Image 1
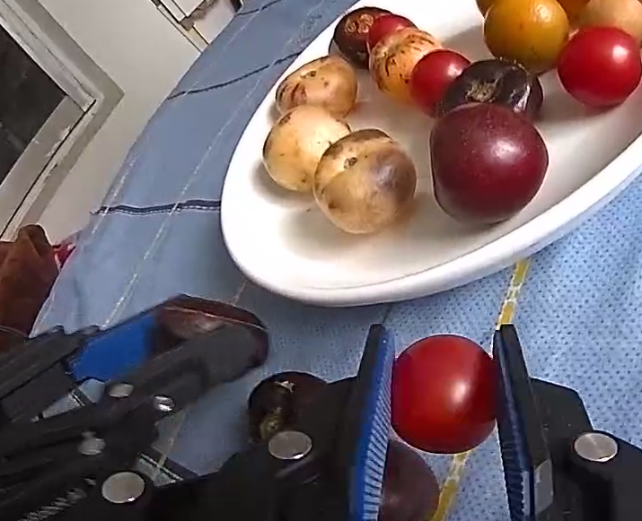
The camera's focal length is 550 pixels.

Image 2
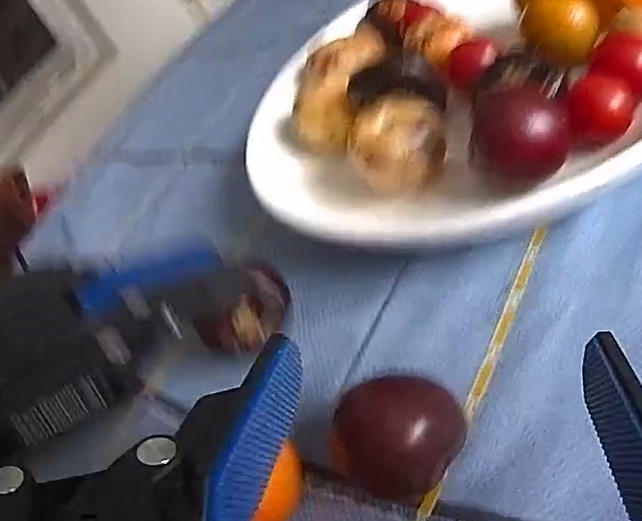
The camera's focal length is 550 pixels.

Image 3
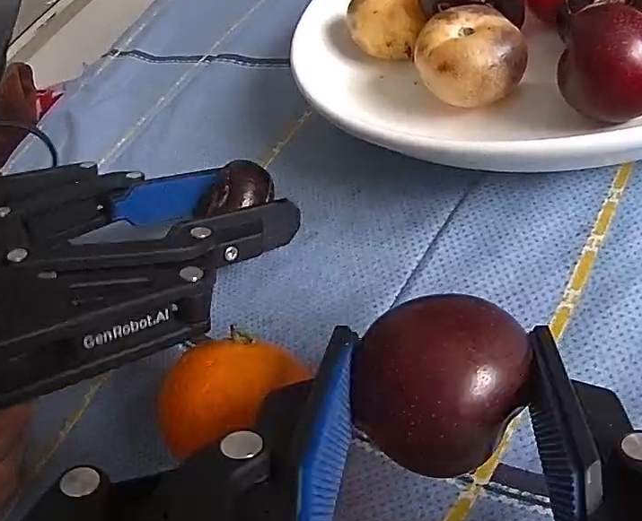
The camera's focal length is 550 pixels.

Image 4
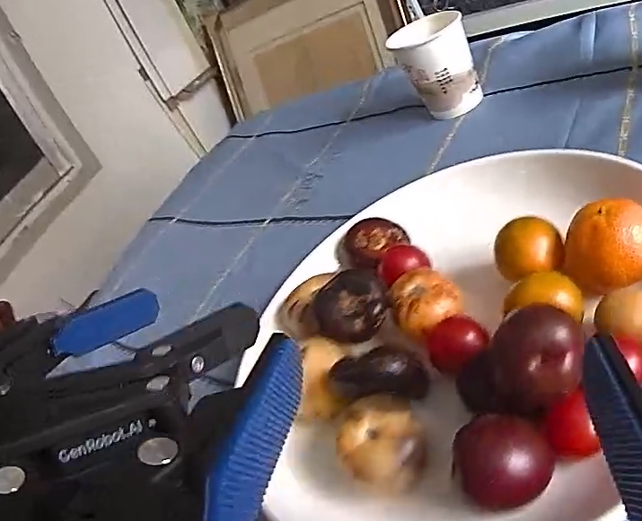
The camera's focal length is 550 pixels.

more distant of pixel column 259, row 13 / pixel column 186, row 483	pixel column 259, row 13
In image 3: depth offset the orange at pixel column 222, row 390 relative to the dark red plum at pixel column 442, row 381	3.2 cm
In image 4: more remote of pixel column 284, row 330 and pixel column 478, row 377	pixel column 284, row 330
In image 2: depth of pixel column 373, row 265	23.3 cm
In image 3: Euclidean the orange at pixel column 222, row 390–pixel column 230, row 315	7.5 cm
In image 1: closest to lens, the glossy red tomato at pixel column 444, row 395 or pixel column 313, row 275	the glossy red tomato at pixel column 444, row 395
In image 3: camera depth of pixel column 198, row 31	43.1 cm
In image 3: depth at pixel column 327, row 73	23.5 cm
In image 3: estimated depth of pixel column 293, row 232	21.5 cm
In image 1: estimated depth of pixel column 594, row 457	7.1 cm
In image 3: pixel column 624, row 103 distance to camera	14.8 cm
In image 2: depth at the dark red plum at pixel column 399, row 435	14.7 cm
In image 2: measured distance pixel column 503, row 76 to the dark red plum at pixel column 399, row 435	15.5 cm
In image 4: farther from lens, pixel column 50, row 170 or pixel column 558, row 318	pixel column 50, row 170
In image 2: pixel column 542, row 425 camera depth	15.0 cm
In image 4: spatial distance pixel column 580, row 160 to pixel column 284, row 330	20.1 cm
